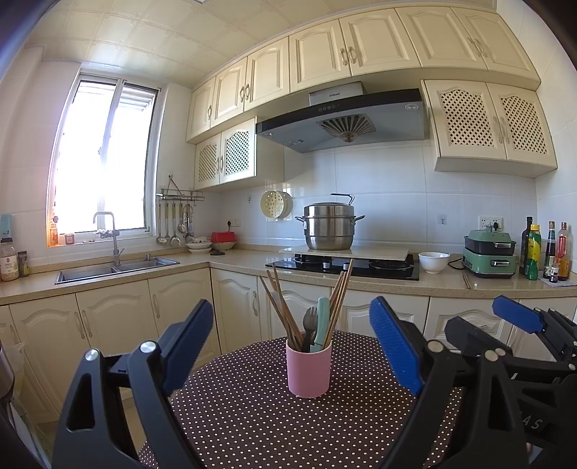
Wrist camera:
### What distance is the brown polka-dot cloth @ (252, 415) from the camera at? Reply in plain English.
Looks like 286 mm.

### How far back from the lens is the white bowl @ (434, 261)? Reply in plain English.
797 mm or so.

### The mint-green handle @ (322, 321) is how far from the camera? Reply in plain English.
384 mm or so.

